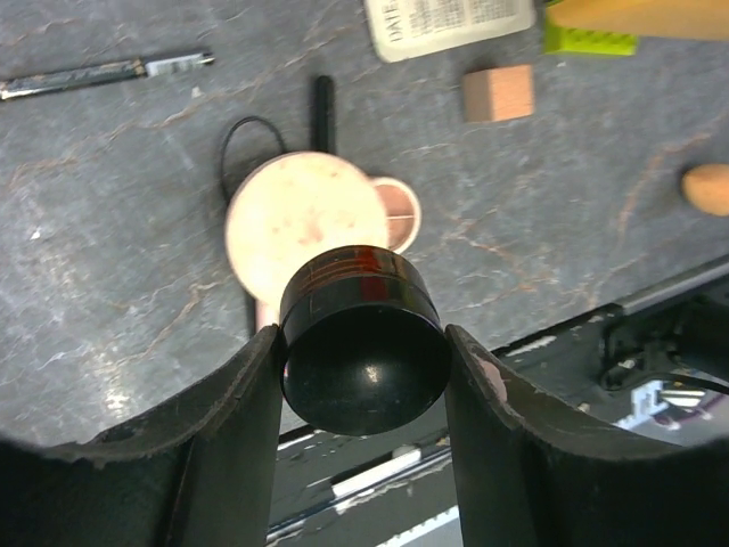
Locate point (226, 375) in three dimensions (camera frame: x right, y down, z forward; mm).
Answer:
(-29, 21, 103)

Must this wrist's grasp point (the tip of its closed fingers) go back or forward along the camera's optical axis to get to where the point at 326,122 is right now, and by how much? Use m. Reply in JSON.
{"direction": "forward", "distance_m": 0.127}

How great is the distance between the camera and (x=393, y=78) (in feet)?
0.963

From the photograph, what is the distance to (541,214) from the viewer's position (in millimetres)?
360

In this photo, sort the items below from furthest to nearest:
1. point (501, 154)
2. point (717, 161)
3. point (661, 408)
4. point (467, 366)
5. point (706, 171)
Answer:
point (661, 408), point (717, 161), point (706, 171), point (501, 154), point (467, 366)

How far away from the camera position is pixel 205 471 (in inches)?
2.69

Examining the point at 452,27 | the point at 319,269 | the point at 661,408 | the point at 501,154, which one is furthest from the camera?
the point at 661,408

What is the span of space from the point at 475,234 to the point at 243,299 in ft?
0.535

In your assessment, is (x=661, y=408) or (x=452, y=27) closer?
(x=452, y=27)

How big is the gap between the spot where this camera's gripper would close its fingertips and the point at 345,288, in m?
0.028

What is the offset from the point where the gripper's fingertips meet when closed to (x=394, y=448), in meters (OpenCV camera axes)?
(0.022, 0.109, 0.210)

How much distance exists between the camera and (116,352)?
27.1cm

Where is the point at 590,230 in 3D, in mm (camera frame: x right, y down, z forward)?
(177, -33, 382)

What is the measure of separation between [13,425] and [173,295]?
106mm

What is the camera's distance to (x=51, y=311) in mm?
254

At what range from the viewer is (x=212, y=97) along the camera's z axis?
0.259 meters

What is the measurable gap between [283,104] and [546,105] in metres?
0.185

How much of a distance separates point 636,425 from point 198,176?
0.444 meters

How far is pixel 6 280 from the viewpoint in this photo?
0.243 meters

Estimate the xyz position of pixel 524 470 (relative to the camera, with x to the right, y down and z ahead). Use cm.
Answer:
(2.2, 2.7, 6.6)

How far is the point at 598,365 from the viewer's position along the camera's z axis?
0.422 m

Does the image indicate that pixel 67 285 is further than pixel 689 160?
No

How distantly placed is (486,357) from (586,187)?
306mm

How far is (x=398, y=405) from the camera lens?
13.1 cm

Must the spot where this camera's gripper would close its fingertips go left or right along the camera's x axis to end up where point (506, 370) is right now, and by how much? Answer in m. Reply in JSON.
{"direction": "right", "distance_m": 0.030}

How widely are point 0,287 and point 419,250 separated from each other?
0.766 ft

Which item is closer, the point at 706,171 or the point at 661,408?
the point at 706,171
